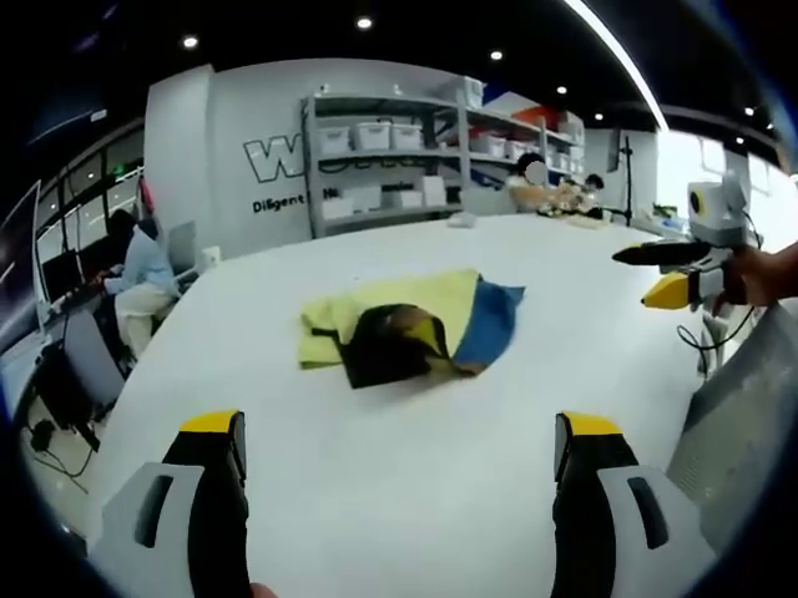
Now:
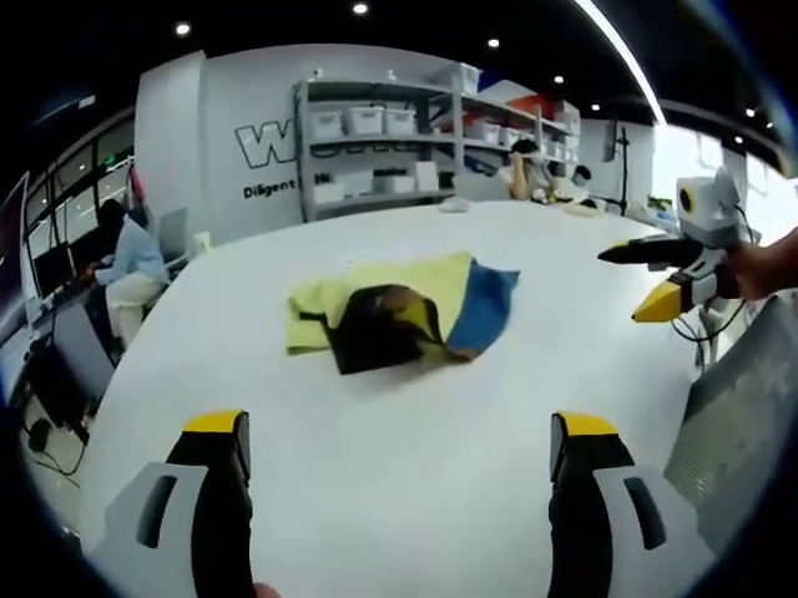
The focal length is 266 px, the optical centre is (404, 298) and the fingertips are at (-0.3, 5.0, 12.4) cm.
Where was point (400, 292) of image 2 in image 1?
[409, 310]
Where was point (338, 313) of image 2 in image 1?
[349, 330]
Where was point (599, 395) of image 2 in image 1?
[602, 402]
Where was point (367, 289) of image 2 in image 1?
[377, 308]
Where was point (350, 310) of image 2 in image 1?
[361, 328]
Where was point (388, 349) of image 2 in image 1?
[397, 364]
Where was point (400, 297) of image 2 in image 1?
[409, 315]
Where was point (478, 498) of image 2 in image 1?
[481, 503]
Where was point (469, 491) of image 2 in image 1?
[473, 496]
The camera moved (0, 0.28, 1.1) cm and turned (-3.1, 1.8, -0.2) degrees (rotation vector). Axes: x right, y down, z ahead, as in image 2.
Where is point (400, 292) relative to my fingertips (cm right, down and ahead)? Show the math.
In image 1: (409, 310)
Lens distortion: small
Without the rotation = (409, 310) rotated by (3.1, -1.8, 0.2) degrees = (401, 296)
Parallax in y = 296 − 292 = 4 px, too small to triangulate
Depth ≈ 23.2 cm
Right of the camera = (x − centre x) × depth ÷ focal length = (400 − 404) × 23.2 ÷ 266 = -0.3 cm
Down from the camera = (y − centre y) × depth ÷ focal length = (292 − 298) × 23.2 ÷ 266 = -0.5 cm
Offset = (right, down, depth) − fingertips = (-0.3, -0.5, 23.2) − (-0.3, 5.0, 12.4) = (0.0, -5.5, 10.8) cm
If I closed now, would that point be between the fingertips? no
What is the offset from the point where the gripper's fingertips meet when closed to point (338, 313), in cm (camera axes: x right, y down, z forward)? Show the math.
In image 1: (349, 330)
Lens distortion: small
Without the rotation = (349, 330) rotated by (3.1, -1.8, 0.2) degrees = (340, 315)
Parallax in x = 340 − 338 = 2 px, too small to triangulate
Depth ≈ 31.7 cm
Right of the camera = (x − centre x) × depth ÷ focal length = (338 − 404) × 31.7 ÷ 266 = -7.9 cm
Down from the camera = (y − centre y) × depth ÷ focal length = (313 − 298) × 31.7 ÷ 266 = 1.8 cm
Offset = (right, down, depth) − fingertips = (-7.9, 1.8, 31.7) − (-0.3, 5.0, 12.4) = (-7.6, -3.2, 19.3) cm
If I closed now, would that point be between the fingertips? no
